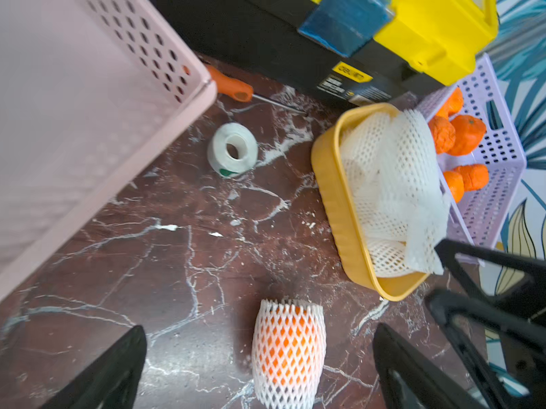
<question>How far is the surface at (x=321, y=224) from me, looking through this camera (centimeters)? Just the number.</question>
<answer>34.6</answer>
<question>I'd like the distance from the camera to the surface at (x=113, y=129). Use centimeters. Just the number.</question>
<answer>21.9</answer>
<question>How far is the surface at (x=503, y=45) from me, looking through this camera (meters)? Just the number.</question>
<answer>0.585</answer>
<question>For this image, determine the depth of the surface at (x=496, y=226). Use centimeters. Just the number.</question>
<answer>45.5</answer>
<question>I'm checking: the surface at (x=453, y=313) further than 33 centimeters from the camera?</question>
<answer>No.</answer>
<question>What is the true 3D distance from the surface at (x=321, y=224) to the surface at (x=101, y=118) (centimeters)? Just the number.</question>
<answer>29.3</answer>
